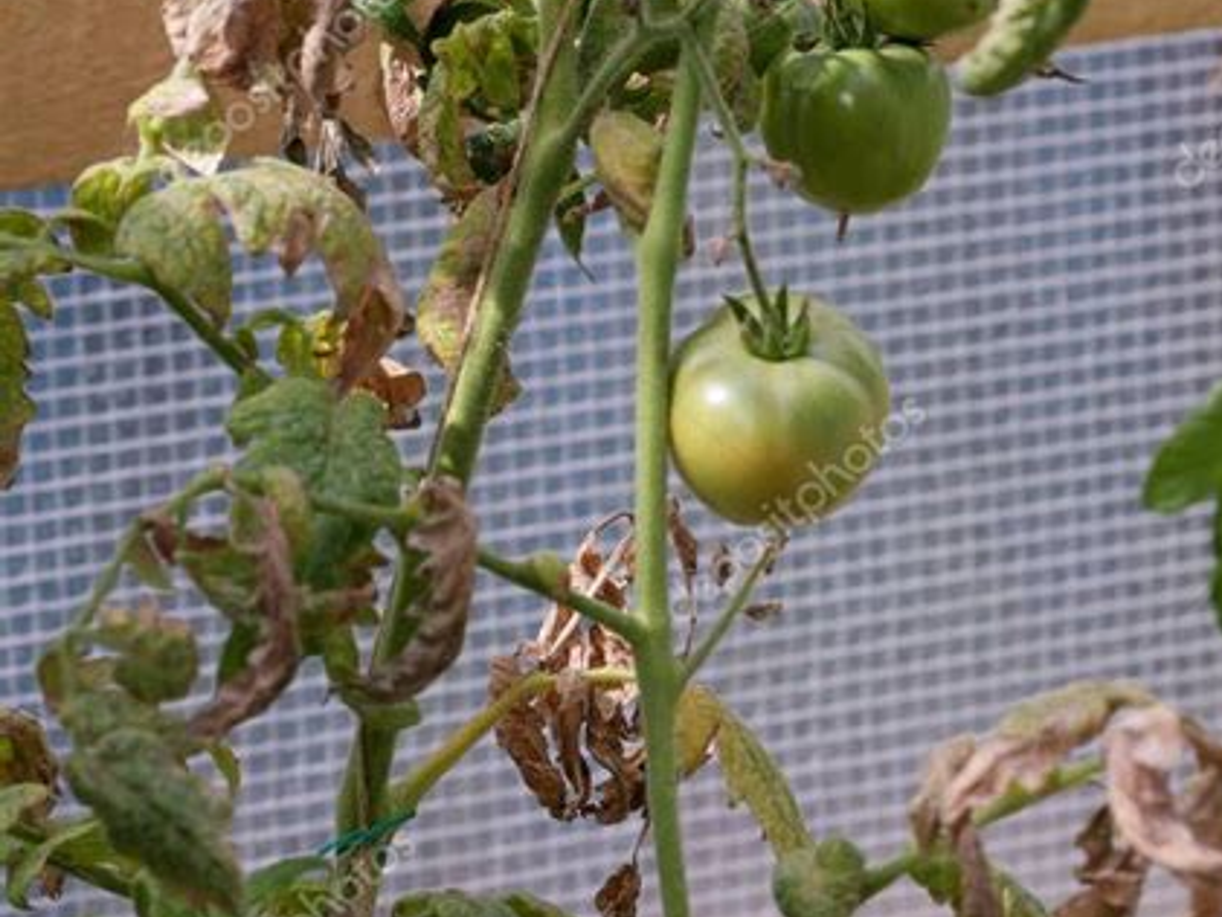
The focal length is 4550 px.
[request] Hey, how wide's the unripe tomato near [776, 419]?
[reply] 0.06 metres
